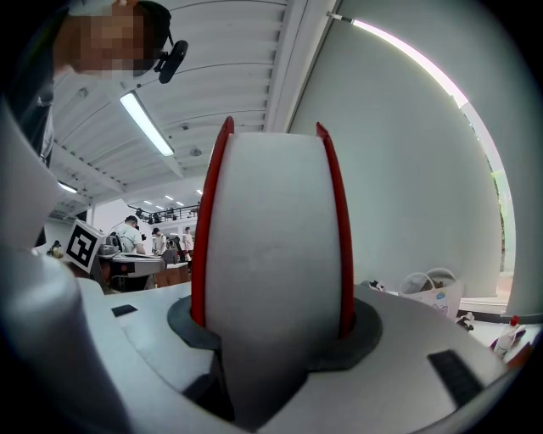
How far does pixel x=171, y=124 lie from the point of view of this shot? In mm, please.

1409

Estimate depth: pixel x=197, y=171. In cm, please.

263.2

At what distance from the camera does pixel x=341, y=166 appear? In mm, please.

943

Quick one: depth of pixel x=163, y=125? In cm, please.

136.9

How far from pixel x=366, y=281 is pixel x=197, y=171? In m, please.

3.359

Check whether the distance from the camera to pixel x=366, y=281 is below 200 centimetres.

Yep

